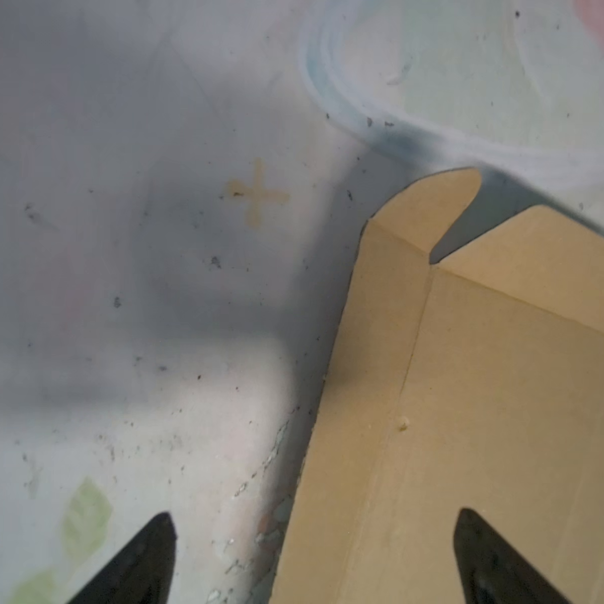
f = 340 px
The lateral offset of the cardboard seen at (574, 444) from the gripper fingertips is 155 mm right.
